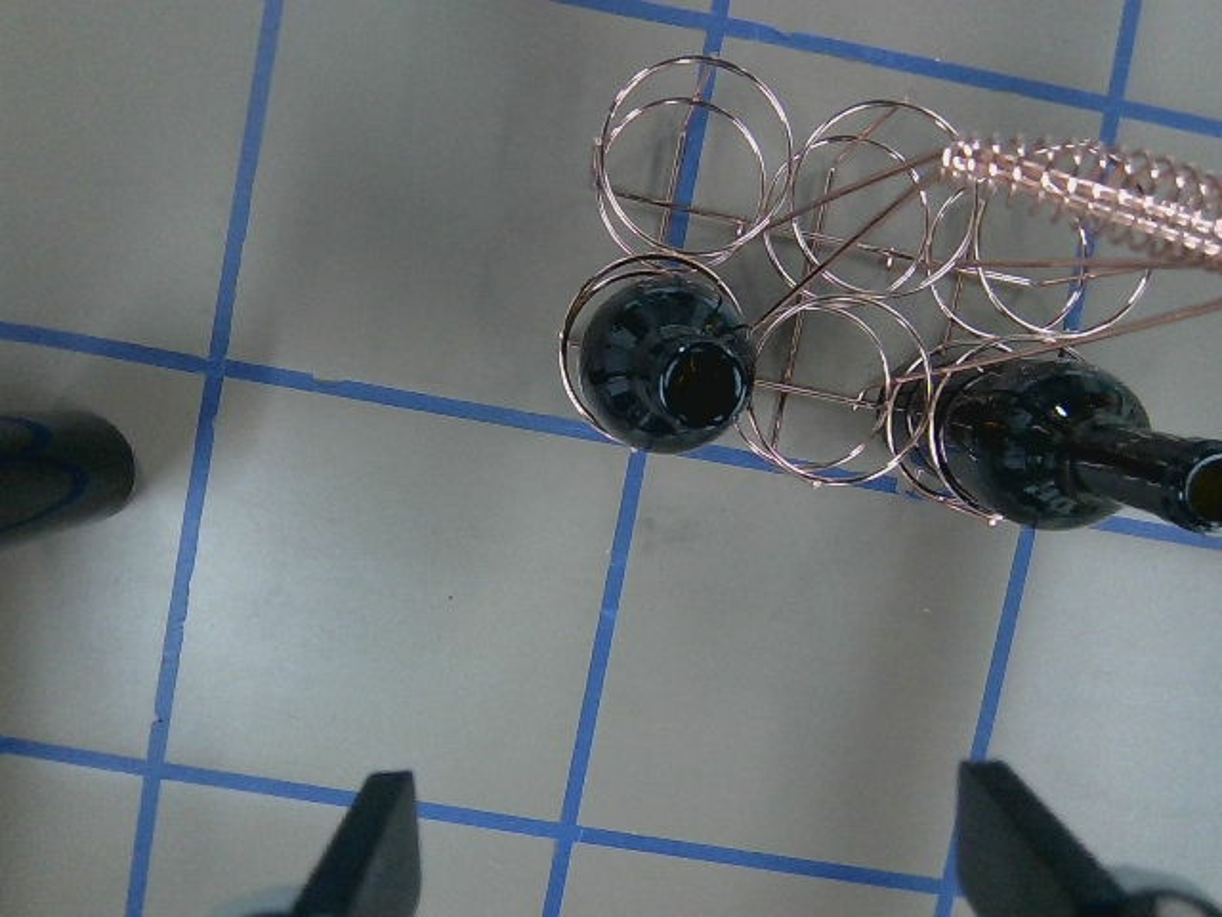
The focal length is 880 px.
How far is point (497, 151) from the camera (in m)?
0.492
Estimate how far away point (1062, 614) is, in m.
0.528
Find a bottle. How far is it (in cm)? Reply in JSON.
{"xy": [669, 362], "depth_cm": 25.6}
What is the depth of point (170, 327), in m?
0.492
